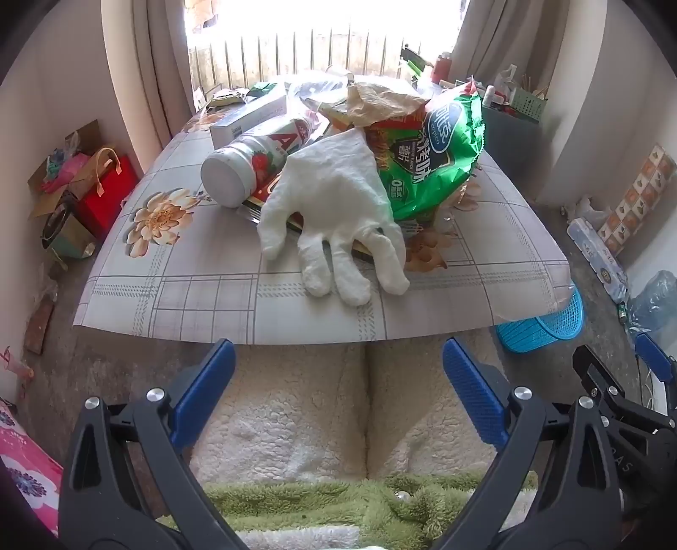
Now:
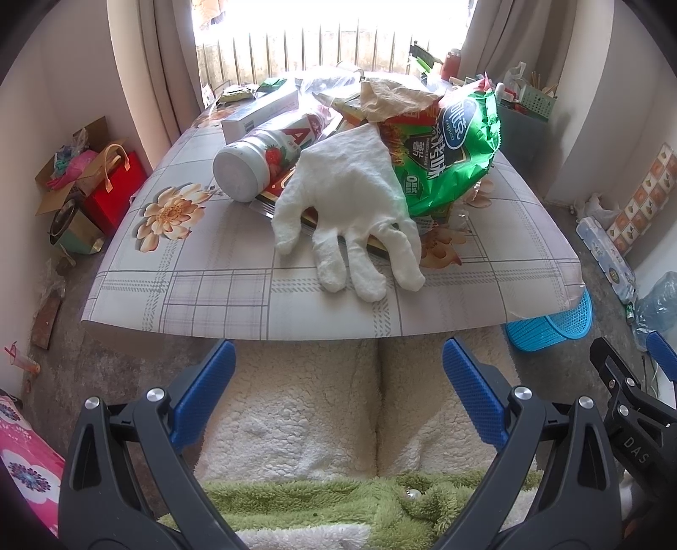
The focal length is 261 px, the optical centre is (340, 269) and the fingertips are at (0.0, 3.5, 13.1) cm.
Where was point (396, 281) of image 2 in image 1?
[381, 285]
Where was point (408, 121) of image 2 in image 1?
[394, 125]
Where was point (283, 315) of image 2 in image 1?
[269, 320]
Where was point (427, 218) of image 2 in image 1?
[412, 222]
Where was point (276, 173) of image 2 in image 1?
[263, 179]
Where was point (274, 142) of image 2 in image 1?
[261, 148]
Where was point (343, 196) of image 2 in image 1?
[328, 202]
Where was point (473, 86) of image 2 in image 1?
[459, 90]
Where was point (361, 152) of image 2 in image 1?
[346, 157]
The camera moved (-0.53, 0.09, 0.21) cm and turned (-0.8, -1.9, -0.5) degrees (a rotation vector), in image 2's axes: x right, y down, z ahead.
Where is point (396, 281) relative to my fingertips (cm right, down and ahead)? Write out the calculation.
In image 1: (381, 285)
Lens distortion: small
Without the rotation = (381, 285) rotated by (0.8, 1.9, 0.5) degrees = (390, 282)
Shift in x = 390 - 396 = -6 px, too small to triangulate
Depth by eye ≈ 21.2 cm
Right of the camera = (x - centre x) * depth / focal length = (396 - 340) * 21.2 / 261 = 4.5 cm
Down from the camera = (y - centre y) * depth / focal length = (281 - 269) * 21.2 / 261 = 1.0 cm
From the fingertips = (right, down, depth) - fingertips = (4.5, 1.0, 21.2) - (0.0, 3.5, 13.1) = (4.5, -2.5, 8.1) cm
Would closing now pinch that exact spot? no
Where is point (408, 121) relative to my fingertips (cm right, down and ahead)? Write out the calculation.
In image 1: (394, 125)
Lens distortion: too large to triangulate
Depth by eye ≈ 25.2 cm
Right of the camera ≈ 7.5 cm
Down from the camera ≈ -16.6 cm
From the fingertips = (right, down, depth) - fingertips = (7.5, -16.6, 25.2) - (0.0, 3.5, 13.1) = (7.5, -20.1, 12.1) cm
Would closing now pinch that exact spot? no
